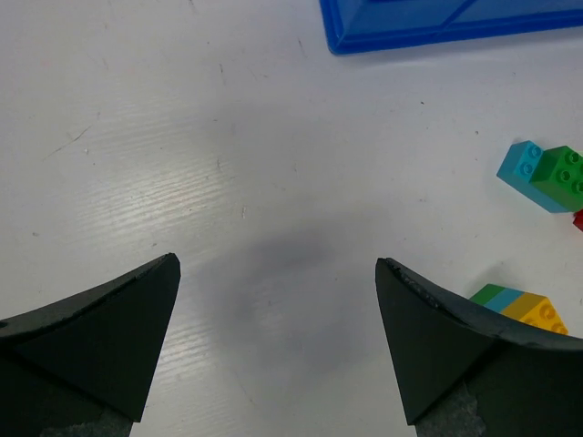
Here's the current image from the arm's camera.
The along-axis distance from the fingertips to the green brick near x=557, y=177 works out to 5 inches.
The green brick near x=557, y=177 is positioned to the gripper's right.
